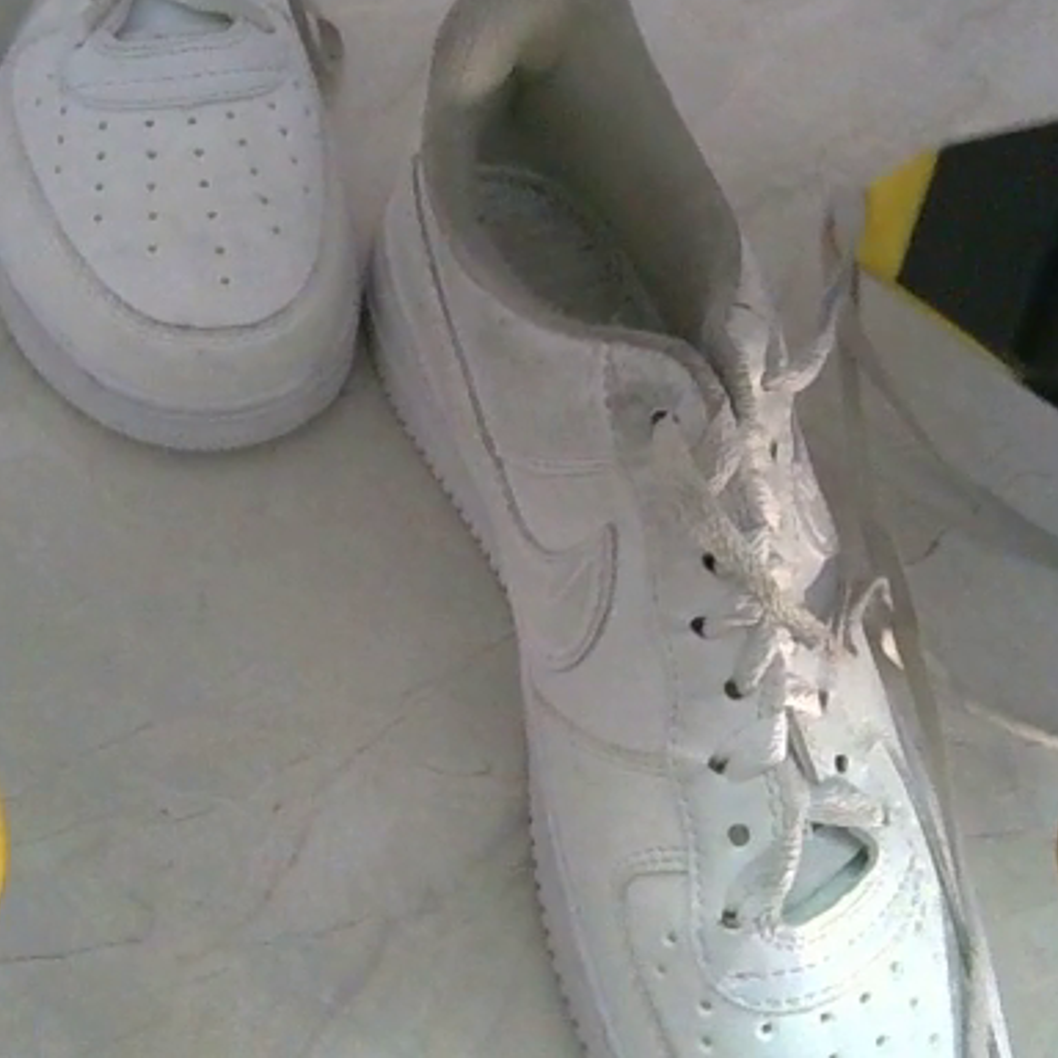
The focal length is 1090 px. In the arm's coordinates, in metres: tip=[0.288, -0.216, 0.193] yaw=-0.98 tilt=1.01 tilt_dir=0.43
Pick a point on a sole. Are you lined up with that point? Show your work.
Sole: pixel (395, 354)
Going straight down, the gripper lands at: (344, 953)
Gap right in the picture ≈ 0.000 m
Gap up in the picture ≈ 0.137 m
Picture right, in the arm's axes = (cos(yaw), sin(yaw)) = (cos(-0.98), sin(-0.98)) = (0.557, -0.830)
Picture up, in the arm's axes = (-sin(yaw), cos(yaw)) = (0.830, 0.557)
Move = gap right × picture right + gap up × picture up = 0.000 × (0.557, -0.830) + 0.137 × (0.830, 0.557) = (0.114, 0.076) m
Target = tip + move = (0.288, -0.216) + (0.114, 0.076) = (0.402, -0.140) m
Distance to move = √(0.114² + 0.076²) = 0.137 m
Lined up (within 0.02 m)? 0.137 ≥ 0.02, so no
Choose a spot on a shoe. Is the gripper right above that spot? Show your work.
Shoe: pixel (139, 39)
Going straight down, the gripper lands at: (344, 953)
Gap right in the picture ≈ -0.069 m
Gap up in the picture ≈ 0.186 m
Picture right, in the arm's axes = (cos(yaw), sin(yaw)) = (cos(-0.98), sin(-0.98)) = (0.557, -0.830)
Picture up, in the arm's axes = (-sin(yaw), cos(yaw)) = (0.830, 0.557)
Move = gap right × picture right + gap up × picture up = -0.069 × (0.557, -0.830) + 0.186 × (0.830, 0.557) = (0.116, 0.161) m
Target = tip + move = (0.288, -0.216) + (0.116, 0.161) = (0.404, -0.055) m
Distance to move = √(0.116² + 0.161²) = 0.198 m
Lined up (within 0.02 m)? 0.198 ≥ 0.02, so no
